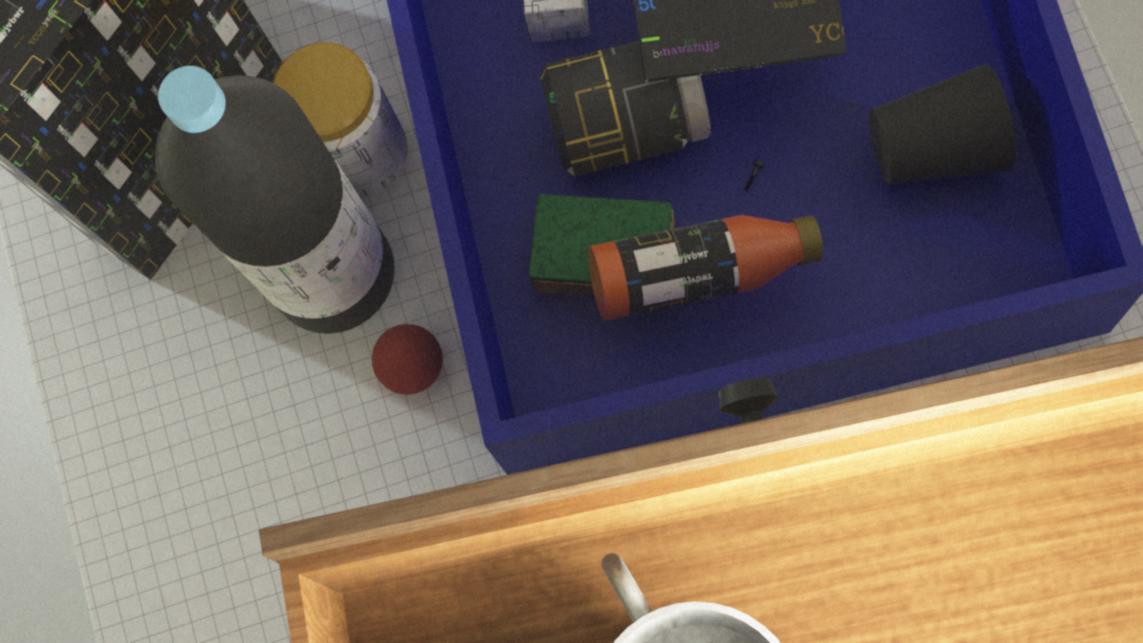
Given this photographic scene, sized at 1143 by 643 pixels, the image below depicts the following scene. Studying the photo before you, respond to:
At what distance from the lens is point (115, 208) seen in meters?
1.061

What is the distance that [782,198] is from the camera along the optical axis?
1124 millimetres

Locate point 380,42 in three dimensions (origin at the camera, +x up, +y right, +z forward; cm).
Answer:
(19.8, -13.6, 118.7)

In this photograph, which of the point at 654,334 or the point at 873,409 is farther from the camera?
the point at 654,334

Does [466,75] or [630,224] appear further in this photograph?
[466,75]

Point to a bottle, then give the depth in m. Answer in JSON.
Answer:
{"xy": [271, 198], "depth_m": 0.905}

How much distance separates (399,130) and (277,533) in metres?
0.458

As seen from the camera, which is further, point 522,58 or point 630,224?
point 522,58

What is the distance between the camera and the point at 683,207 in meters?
1.130

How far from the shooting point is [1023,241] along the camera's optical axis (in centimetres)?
110.1

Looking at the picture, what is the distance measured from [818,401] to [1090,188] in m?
0.215

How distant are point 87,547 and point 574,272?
37.2cm

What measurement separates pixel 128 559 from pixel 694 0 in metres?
0.520

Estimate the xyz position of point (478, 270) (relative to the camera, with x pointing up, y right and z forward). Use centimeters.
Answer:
(3.3, -6.1, 109.6)

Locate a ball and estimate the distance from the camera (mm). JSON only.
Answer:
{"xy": [406, 359], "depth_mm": 1076}

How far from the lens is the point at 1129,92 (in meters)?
2.056

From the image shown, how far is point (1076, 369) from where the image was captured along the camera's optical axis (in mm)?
716

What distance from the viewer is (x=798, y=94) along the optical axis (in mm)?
1143

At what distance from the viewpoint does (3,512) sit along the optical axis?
205.5 cm
